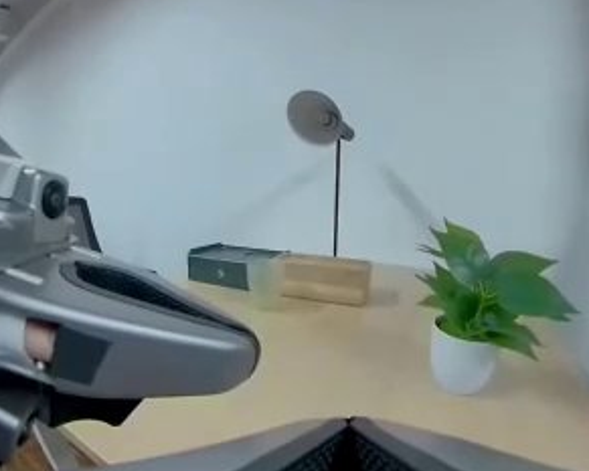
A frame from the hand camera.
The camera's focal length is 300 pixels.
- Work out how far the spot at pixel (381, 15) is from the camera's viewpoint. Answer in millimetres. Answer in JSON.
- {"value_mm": 978}
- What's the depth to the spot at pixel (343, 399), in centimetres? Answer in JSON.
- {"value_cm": 32.4}
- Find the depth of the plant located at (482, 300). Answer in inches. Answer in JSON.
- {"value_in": 11.5}
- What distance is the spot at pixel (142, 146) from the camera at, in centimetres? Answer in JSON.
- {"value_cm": 155.8}
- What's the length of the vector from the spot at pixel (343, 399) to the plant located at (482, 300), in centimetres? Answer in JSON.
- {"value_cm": 20.0}
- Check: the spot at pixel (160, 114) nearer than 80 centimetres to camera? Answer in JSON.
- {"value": false}
